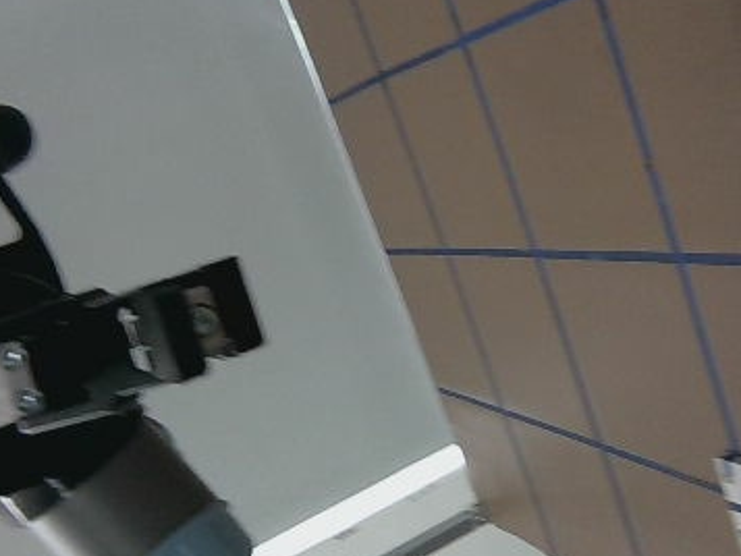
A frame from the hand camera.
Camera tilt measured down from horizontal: 17°
